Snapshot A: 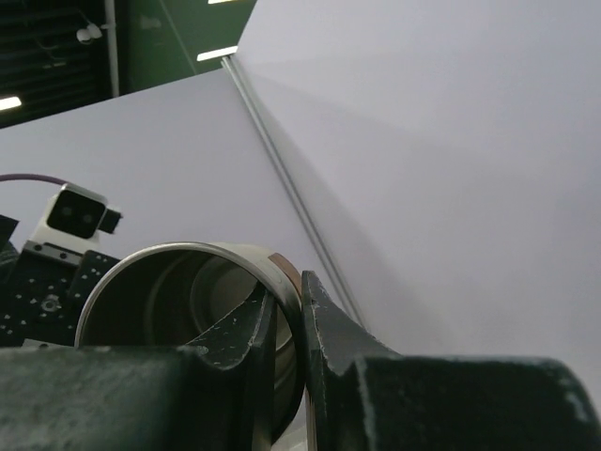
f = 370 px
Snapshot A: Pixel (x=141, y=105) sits 35 inches from the camera.
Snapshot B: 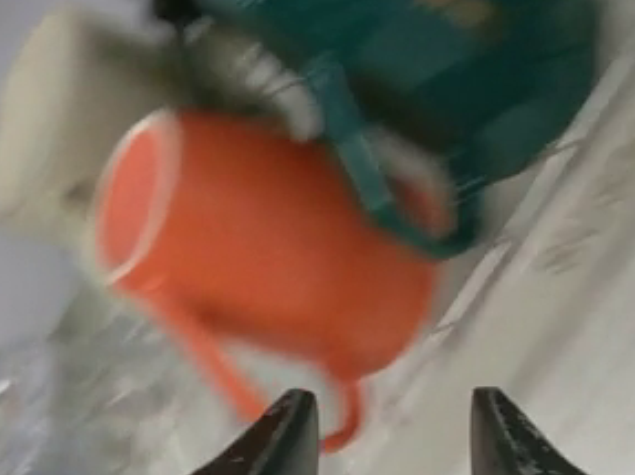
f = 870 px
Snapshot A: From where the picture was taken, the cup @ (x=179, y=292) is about 7 inches away.
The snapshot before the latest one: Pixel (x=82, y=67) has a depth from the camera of 103 inches.
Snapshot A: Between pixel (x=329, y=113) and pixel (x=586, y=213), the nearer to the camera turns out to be pixel (x=586, y=213).
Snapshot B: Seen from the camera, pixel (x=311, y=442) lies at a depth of 6 inches.
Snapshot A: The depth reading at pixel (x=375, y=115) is 26 inches.
